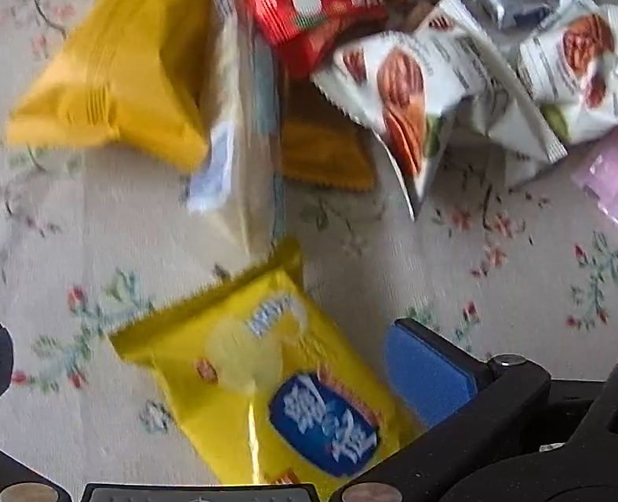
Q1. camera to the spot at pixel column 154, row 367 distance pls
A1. 6.3 inches.

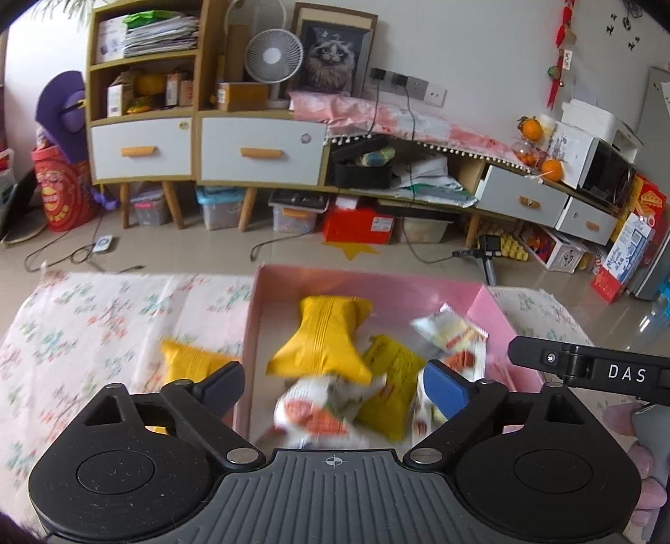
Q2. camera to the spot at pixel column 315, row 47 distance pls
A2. 32.3 inches.

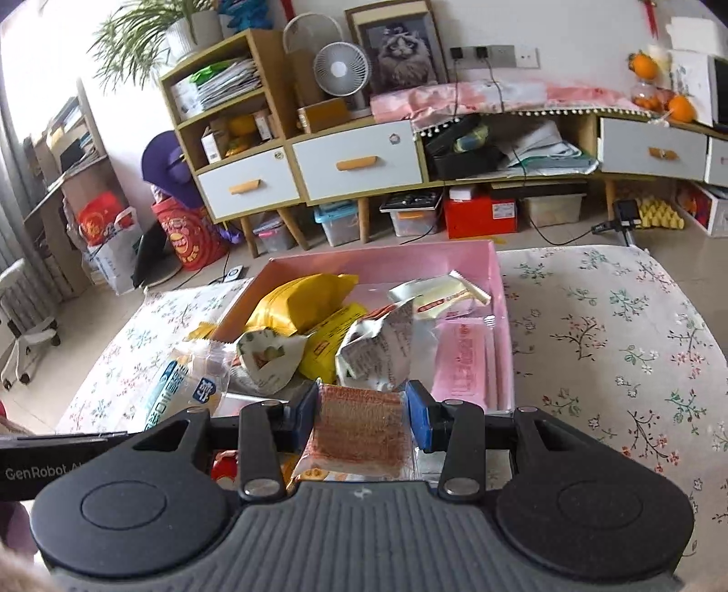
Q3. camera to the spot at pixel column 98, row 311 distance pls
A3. 54.4 inches.

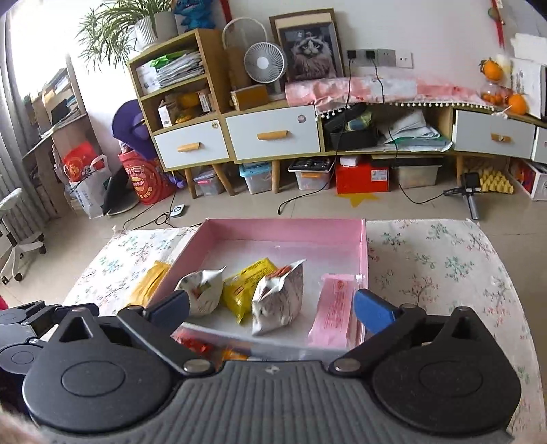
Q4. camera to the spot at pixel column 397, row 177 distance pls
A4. 37.8 inches.

